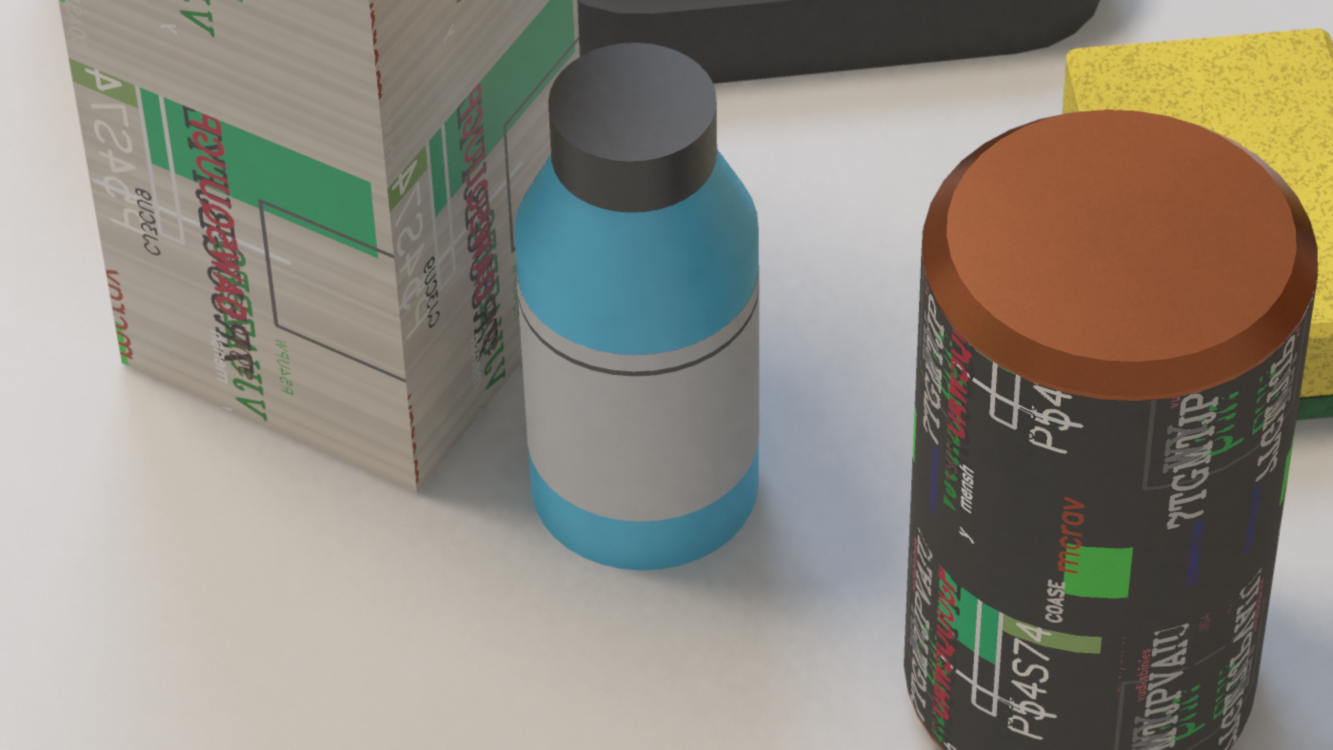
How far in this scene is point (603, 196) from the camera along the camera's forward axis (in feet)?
2.382

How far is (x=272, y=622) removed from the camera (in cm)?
78.4

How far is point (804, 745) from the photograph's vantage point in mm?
763

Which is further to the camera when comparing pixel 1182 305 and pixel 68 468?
pixel 68 468

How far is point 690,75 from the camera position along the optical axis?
73.2 centimetres

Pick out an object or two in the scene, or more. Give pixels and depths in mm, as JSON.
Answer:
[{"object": "can", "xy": [1102, 435], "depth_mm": 670}]

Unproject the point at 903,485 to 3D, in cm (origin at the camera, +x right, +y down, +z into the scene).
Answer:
(4.6, 2.2, 80.5)

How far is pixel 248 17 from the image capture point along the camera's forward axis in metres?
0.727

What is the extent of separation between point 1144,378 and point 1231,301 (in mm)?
21

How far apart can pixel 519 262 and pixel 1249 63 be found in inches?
7.06

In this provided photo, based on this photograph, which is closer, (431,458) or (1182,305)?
(1182,305)

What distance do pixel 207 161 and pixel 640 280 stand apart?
89 millimetres

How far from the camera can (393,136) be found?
2.410 feet

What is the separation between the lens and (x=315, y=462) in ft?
2.661

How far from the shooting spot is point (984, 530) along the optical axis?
2.298 feet

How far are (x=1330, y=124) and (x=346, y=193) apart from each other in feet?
0.692

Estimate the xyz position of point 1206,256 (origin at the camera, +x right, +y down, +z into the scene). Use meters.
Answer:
(0.089, -0.020, 0.677)

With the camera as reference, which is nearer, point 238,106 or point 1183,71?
point 238,106
